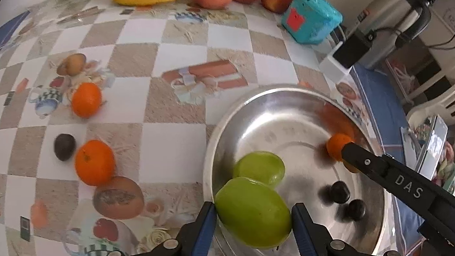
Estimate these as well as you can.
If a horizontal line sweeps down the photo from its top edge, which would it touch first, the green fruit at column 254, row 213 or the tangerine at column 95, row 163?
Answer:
The tangerine
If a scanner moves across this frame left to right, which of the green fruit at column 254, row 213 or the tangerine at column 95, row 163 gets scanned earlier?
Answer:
The tangerine
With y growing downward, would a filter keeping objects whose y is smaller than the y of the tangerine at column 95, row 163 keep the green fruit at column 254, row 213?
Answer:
No
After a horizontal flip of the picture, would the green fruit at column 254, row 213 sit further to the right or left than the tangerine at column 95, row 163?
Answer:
Left
